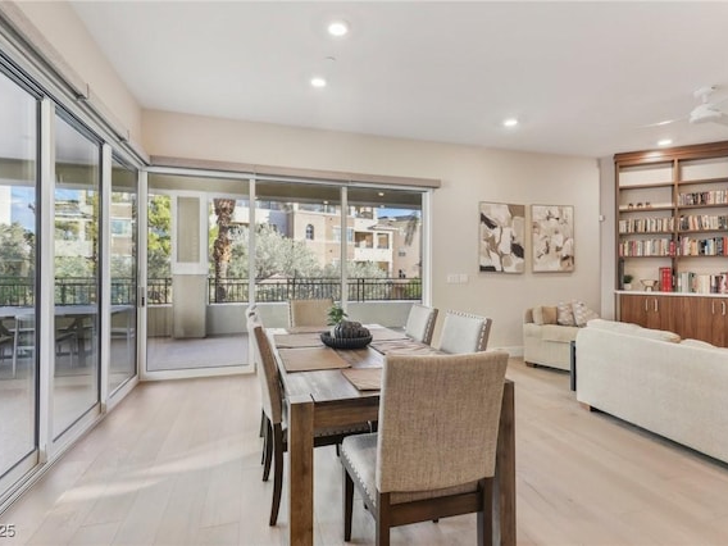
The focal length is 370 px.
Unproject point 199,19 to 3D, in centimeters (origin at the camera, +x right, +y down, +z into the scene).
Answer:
(-111, -170, 247)

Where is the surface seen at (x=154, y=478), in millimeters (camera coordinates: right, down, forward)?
(-1238, 1210, 2154)

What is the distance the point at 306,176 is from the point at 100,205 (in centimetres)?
210

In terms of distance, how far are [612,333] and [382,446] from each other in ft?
8.57

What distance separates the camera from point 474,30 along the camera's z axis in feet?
8.54

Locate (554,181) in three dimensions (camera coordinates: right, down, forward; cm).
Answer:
(275, -133, 550)

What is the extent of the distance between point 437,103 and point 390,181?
3.76 feet

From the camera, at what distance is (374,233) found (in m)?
4.97

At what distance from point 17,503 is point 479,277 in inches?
191

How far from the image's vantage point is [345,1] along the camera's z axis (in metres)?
2.32

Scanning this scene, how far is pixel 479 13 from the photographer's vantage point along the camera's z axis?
95.7 inches

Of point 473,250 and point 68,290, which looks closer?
point 68,290

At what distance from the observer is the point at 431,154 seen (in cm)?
497

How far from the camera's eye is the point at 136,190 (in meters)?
3.87

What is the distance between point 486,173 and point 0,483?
18.0 feet

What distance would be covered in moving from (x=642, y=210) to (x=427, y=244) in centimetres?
319

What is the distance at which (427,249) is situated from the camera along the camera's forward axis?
197 inches

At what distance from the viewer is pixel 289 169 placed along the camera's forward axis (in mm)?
4305

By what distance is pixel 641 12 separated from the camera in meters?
2.44

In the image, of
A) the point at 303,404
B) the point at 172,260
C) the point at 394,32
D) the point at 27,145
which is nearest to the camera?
the point at 303,404

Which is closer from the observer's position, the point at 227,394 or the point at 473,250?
the point at 227,394

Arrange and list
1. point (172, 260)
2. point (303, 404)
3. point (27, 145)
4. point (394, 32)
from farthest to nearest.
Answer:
point (172, 260), point (394, 32), point (27, 145), point (303, 404)

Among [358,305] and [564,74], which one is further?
[358,305]
